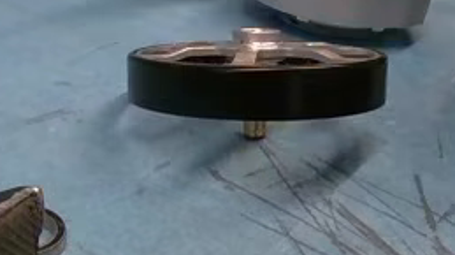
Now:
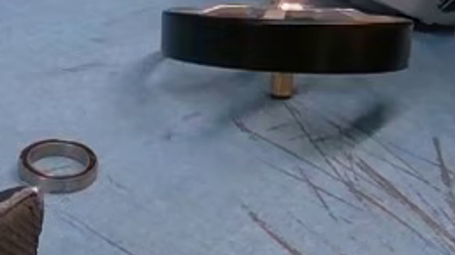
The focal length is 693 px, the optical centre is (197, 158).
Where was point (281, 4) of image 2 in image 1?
[251, 43]
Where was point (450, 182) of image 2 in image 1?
[435, 225]
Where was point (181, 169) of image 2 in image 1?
[155, 231]
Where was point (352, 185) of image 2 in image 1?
[334, 236]
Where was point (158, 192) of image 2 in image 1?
out of view
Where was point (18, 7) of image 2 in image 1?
out of view
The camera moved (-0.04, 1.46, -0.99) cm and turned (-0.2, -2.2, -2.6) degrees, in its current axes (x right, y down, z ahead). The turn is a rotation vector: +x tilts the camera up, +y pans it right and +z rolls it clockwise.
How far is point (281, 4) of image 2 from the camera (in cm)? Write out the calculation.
Same point in image 1: (251, 43)
Lens distortion: small
Corrected for the turn = (251, 43) rotated by (0.2, 2.2, 2.6) degrees = (283, 43)
Parallax in y = 43 - 4 = 39 px
Pixels from centre = 43 - 158 = -115 px
Depth = (focal length * move down - pixels from centre * move ahead) / parallax = (693 * 1.46 - (-115) * (-0.99)) / 39 = (1011.78 - 113.85) / 39 = 897.93 / 39 = 23.0 cm
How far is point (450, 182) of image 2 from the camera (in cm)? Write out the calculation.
Same point in image 1: (435, 225)
Lens distortion: small
Corrected for the turn = (435, 225) rotated by (0.2, 2.2, 2.6) degrees = (462, 235)
Parallax in y = 235 - 182 = 53 px
Pixels from centre = 235 - 158 = 77 px
Depth = (focal length * move down - pixels from centre * move ahead) / parallax = (693 * 1.46 - 77 * (-0.99)) / 53 = (1011.78 - (-76.23)) / 53 = 1088.01 / 53 = 20.5 cm
